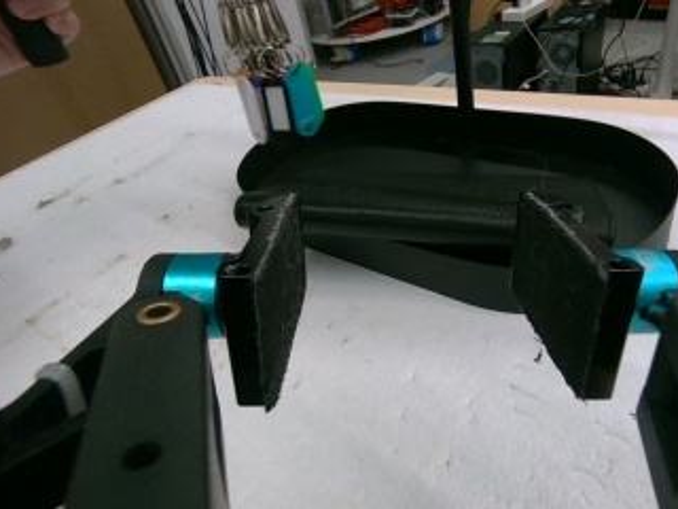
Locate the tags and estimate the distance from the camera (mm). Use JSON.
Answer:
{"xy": [278, 100], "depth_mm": 297}

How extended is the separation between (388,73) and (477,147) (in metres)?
2.39

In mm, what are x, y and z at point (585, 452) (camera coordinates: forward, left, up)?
(162, -91, -73)

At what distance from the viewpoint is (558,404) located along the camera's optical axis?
0.18 m

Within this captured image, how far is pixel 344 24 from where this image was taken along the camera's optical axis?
9.328ft

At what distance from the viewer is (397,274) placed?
25.6 centimetres

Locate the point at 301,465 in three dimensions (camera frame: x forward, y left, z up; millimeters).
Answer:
(189, 15, -86)

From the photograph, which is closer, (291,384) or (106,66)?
(291,384)

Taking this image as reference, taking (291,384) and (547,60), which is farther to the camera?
(547,60)

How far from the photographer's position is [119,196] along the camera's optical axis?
0.44 meters

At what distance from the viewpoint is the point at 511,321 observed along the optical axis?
21.7 centimetres

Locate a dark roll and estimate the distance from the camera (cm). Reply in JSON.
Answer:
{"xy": [401, 217], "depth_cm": 22.0}

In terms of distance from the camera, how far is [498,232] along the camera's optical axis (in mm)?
203

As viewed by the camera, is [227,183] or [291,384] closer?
[291,384]

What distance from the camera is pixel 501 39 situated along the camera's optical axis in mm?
1468

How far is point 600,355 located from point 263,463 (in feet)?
0.51

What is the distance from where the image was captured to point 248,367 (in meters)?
0.08

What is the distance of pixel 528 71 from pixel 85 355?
1803 millimetres

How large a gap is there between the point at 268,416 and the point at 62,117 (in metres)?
1.86
